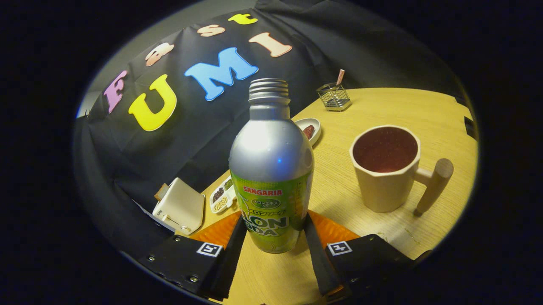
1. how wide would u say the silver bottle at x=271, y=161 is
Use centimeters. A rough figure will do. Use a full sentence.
From the image, the width of the silver bottle at x=271, y=161 is estimated at 6 cm.
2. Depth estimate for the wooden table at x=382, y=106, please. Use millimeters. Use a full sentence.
Seen from the camera, the wooden table at x=382, y=106 lies at a depth of 338 mm.
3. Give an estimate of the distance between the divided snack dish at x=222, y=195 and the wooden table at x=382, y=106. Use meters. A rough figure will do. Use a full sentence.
The 3D distance between the divided snack dish at x=222, y=195 and the wooden table at x=382, y=106 comes to 0.63 m.
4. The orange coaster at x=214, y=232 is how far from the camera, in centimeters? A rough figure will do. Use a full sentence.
The depth of the orange coaster at x=214, y=232 is 9 cm.
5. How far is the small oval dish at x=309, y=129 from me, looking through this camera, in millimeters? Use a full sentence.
The range from the camera to the small oval dish at x=309, y=129 is 428 mm.
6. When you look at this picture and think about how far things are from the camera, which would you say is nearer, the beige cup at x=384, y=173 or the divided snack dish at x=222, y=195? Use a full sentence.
Looking at the beige cup at x=384, y=173 and the divided snack dish at x=222, y=195, what sits nearer the lens is the beige cup.
